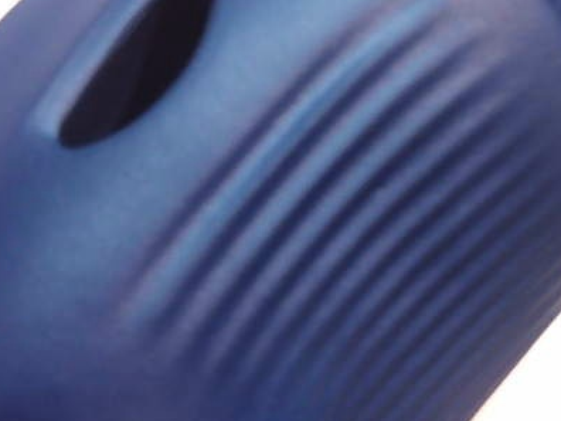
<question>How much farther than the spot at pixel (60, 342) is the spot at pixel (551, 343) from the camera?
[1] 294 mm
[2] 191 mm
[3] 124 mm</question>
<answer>3</answer>
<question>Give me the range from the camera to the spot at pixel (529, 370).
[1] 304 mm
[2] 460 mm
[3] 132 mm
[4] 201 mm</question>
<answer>4</answer>
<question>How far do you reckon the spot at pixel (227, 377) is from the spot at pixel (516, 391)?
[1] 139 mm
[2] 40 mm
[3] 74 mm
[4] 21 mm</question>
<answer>1</answer>
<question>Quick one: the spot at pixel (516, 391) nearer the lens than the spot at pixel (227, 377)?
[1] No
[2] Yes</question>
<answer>1</answer>
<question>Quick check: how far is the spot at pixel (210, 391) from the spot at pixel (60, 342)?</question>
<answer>20 mm.</answer>
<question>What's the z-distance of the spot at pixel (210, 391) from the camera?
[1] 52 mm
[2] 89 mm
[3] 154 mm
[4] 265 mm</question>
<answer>2</answer>
